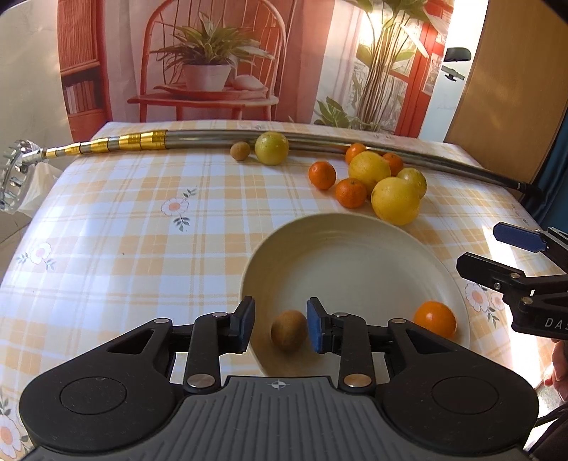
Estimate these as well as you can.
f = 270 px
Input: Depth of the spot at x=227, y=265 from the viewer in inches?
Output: about 8.7 in
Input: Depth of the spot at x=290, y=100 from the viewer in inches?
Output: about 27.1 in
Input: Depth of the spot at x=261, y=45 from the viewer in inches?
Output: about 22.1 in
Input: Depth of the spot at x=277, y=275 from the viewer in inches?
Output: about 8.3 in
